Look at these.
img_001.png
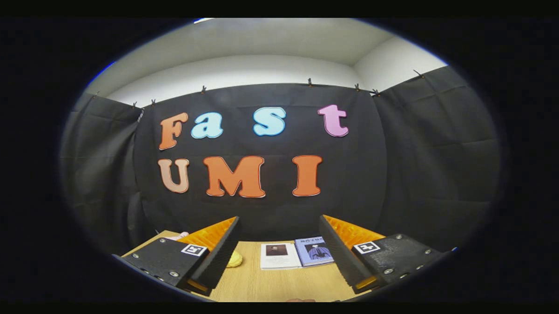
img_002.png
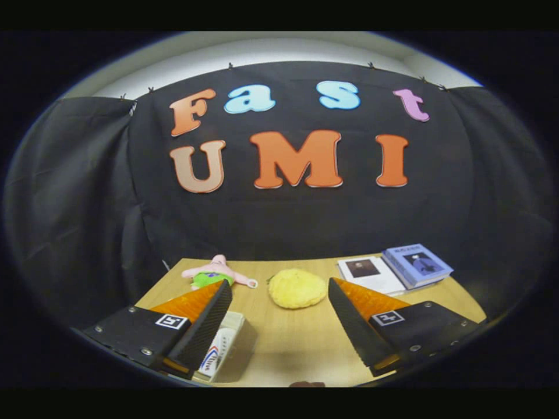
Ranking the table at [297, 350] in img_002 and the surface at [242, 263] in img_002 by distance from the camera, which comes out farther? surface at [242, 263] in img_002
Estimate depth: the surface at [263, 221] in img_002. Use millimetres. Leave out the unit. 883
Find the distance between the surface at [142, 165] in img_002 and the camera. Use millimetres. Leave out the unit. 819
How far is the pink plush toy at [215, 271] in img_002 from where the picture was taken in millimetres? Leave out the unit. 552
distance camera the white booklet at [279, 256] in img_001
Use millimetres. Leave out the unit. 620
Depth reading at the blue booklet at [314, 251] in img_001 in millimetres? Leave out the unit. 574
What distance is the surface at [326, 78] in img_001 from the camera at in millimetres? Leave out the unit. 1703
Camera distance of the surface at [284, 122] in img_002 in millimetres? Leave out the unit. 746
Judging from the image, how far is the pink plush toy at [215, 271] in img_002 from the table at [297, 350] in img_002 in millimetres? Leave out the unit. 366
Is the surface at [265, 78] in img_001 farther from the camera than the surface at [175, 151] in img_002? Yes.
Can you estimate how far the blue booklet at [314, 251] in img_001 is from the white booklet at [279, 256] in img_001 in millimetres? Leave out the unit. 186
